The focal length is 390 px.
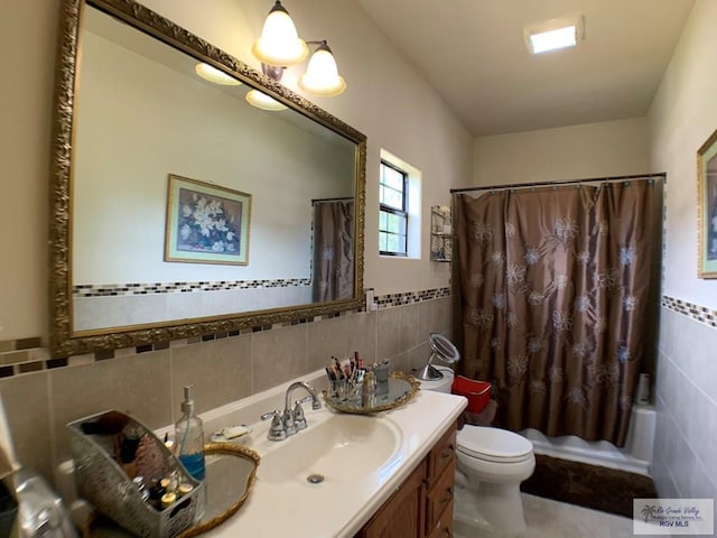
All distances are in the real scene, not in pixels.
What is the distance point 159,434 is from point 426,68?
2.34m

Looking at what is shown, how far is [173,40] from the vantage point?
3.25 ft

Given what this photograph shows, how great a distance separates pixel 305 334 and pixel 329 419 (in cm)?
32

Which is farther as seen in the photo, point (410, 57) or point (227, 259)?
point (410, 57)

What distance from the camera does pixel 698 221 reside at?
168 centimetres

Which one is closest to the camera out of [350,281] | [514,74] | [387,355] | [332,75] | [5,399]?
[5,399]

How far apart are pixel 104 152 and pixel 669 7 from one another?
2.40 metres

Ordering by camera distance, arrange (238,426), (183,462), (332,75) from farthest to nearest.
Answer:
1. (332,75)
2. (238,426)
3. (183,462)

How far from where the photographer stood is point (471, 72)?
2416mm

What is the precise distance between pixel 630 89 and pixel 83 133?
123 inches

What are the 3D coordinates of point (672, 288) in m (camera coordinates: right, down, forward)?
(1.78, 0.11, 2.19)

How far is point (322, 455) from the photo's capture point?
1.26 m

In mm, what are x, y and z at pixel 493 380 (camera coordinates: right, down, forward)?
(1019, 841, 2924)

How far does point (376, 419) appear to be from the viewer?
131 cm

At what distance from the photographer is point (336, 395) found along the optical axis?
1408 millimetres

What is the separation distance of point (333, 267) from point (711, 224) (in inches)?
58.8

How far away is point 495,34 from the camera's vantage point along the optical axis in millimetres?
2020

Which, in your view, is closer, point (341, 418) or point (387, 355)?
point (341, 418)

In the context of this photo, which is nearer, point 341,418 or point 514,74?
point 341,418

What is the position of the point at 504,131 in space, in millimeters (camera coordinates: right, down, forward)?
(1297, -1217, 3436)

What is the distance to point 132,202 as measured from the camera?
944mm

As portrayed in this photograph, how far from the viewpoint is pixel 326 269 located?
1.58 meters

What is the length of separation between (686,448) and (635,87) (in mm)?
2209
